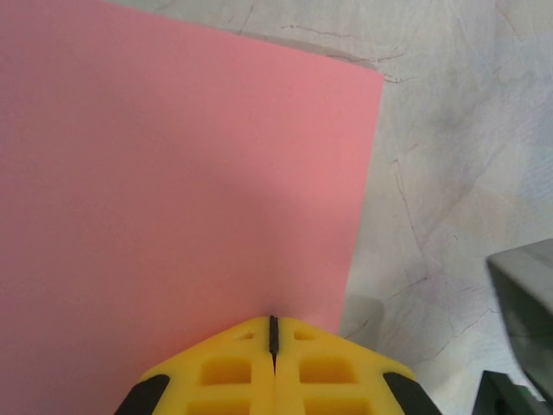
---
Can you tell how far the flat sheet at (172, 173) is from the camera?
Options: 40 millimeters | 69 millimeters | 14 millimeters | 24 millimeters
69 millimeters
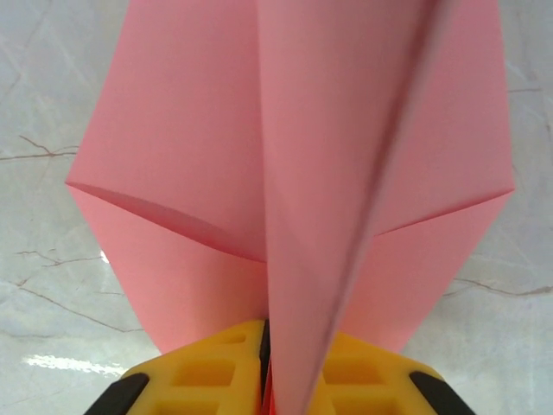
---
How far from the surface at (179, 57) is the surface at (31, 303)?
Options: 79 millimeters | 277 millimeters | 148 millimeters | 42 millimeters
79 millimeters
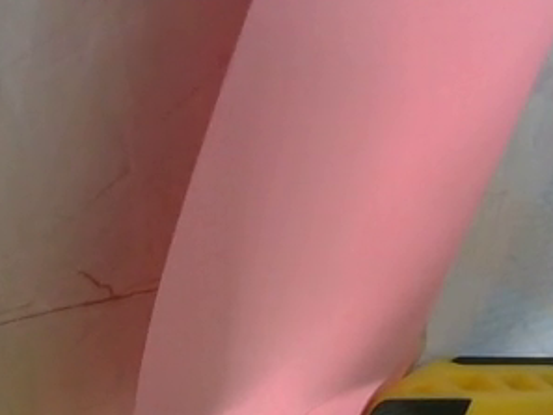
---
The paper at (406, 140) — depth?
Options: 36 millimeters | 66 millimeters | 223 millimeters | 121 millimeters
121 millimeters
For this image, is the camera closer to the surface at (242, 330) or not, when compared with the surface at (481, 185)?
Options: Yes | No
Yes
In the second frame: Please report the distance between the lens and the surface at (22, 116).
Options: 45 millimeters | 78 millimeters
78 millimeters
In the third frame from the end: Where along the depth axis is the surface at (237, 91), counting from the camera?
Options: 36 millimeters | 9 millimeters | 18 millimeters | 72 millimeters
72 millimeters
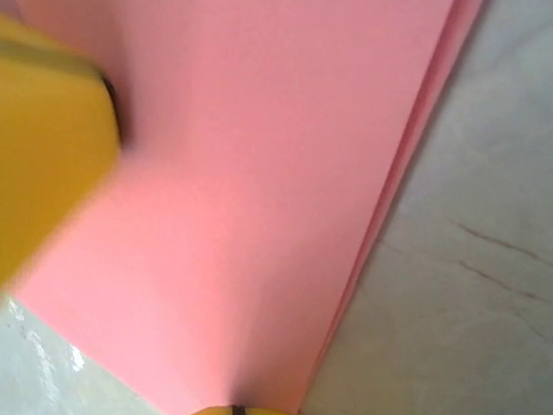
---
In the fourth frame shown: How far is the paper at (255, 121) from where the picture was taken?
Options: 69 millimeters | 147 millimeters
69 millimeters
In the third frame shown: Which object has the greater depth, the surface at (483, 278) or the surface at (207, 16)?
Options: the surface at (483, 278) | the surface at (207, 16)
the surface at (483, 278)
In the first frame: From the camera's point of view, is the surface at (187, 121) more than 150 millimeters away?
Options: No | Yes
No
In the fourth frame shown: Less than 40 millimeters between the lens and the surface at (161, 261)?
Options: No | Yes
No
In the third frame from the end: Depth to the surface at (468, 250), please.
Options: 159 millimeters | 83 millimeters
83 millimeters
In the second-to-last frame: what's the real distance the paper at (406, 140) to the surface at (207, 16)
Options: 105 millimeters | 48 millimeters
48 millimeters
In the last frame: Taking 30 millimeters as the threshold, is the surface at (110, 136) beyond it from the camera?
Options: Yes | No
Yes
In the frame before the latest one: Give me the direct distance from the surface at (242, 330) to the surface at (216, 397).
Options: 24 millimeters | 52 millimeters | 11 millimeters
11 millimeters
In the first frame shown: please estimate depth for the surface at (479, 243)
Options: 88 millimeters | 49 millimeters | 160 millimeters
160 millimeters
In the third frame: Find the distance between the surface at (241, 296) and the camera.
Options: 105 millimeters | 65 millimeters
105 millimeters
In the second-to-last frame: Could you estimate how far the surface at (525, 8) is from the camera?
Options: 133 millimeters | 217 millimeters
133 millimeters
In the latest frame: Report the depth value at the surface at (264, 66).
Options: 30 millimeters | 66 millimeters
66 millimeters
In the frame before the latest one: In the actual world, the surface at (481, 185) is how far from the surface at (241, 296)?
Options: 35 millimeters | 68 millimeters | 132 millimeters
68 millimeters
